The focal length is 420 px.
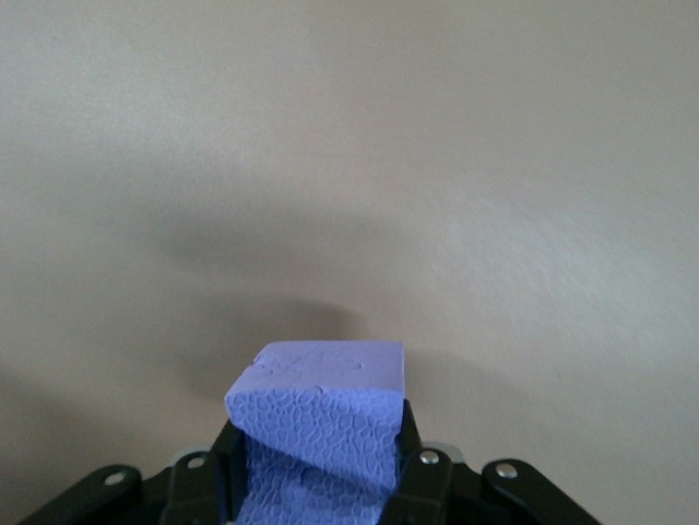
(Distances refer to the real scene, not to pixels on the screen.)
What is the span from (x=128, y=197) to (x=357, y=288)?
5.67 inches

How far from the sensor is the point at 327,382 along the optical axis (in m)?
0.135

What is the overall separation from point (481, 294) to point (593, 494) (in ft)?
0.411

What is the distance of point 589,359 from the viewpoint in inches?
8.83

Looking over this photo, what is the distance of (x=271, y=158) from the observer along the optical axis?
23.5cm

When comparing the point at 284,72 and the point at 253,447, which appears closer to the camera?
the point at 253,447

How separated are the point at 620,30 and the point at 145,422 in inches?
13.38

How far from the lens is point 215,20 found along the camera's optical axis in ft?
0.763

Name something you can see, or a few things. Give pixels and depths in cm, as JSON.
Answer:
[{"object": "purple block", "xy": [323, 422], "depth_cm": 13.2}]

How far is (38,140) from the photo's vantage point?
0.248 meters

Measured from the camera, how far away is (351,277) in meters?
0.235

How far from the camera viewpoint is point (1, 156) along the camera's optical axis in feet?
0.825

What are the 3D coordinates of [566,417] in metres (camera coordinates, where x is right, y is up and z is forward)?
(0.116, -0.083, 0.227)

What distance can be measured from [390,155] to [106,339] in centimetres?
19.9

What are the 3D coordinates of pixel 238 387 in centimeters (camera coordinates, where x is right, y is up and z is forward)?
(-3.6, -3.9, 13.3)

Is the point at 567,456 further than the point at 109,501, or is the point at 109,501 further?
the point at 567,456

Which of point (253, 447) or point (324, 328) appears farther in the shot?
point (324, 328)

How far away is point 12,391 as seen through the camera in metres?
0.261
